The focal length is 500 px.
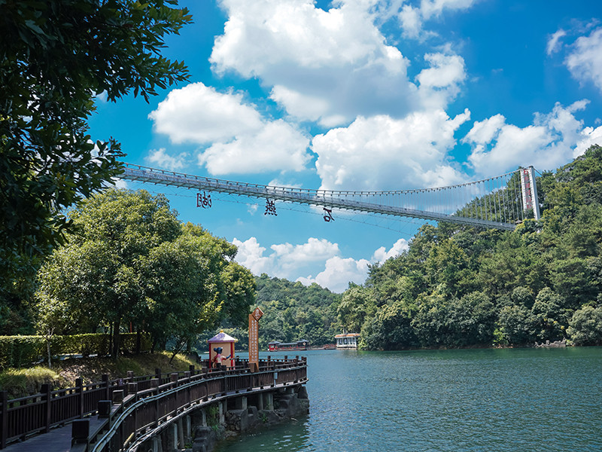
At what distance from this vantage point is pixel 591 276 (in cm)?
5628

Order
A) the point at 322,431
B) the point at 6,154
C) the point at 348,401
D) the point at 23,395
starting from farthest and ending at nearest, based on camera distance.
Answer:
the point at 348,401
the point at 322,431
the point at 23,395
the point at 6,154

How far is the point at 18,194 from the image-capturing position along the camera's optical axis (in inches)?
204

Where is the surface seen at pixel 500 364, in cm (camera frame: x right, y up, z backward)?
(1580, -1102, -3981)

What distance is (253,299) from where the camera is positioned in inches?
1805

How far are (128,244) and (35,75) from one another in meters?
16.0

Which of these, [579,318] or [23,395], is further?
[579,318]

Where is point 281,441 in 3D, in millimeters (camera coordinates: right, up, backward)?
(-686, -7686, -17938)

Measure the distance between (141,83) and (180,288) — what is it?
55.5 ft

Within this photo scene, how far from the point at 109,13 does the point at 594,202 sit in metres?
77.8

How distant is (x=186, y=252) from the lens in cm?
2222

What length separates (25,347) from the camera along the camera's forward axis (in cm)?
1869

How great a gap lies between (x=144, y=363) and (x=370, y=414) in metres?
11.9

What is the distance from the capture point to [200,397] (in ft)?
54.6

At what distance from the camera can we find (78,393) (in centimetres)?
1152

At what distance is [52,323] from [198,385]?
24.8 feet

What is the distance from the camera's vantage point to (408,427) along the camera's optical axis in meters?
19.2

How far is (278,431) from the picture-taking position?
771 inches

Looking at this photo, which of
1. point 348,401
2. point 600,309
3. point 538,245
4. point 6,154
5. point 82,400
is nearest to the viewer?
point 6,154

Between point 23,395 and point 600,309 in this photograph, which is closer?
point 23,395

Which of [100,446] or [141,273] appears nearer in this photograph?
[100,446]

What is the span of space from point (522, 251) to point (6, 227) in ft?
232

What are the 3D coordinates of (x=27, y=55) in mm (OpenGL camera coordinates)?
(-2668, 1662, -4891)
